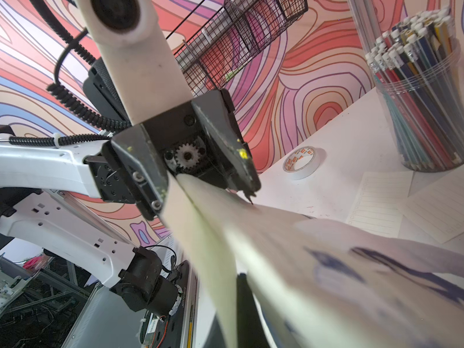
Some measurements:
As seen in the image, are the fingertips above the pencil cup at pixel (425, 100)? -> No.
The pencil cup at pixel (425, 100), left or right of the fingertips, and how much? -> 0.232 metres to the right.
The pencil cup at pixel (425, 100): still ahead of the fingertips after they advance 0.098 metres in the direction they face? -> Yes.
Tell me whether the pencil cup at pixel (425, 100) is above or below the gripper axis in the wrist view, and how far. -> 0.055 metres up.
